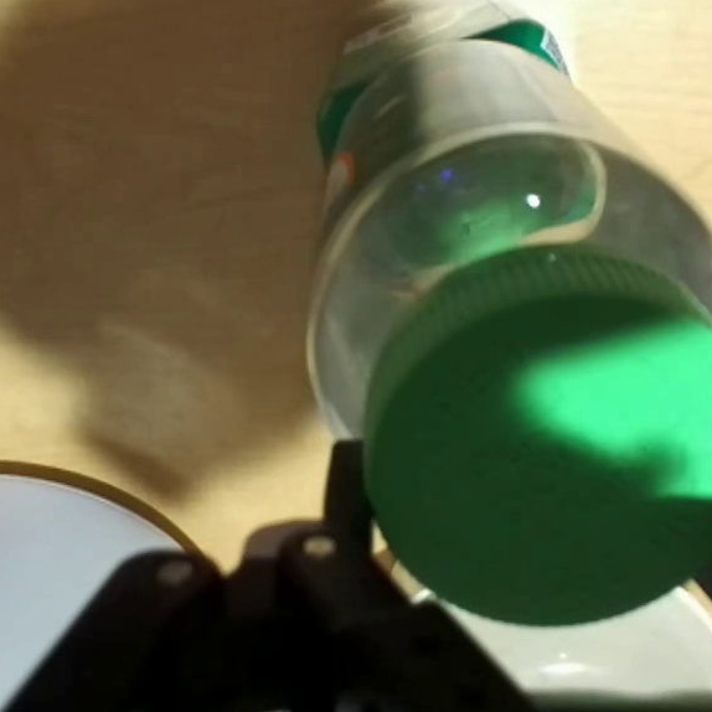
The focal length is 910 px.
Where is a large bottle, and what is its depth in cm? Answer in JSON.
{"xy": [525, 364], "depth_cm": 12.3}
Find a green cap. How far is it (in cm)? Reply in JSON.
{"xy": [563, 432], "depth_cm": 12.7}
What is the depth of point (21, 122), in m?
0.462
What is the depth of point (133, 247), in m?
0.493
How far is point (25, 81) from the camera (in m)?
0.454
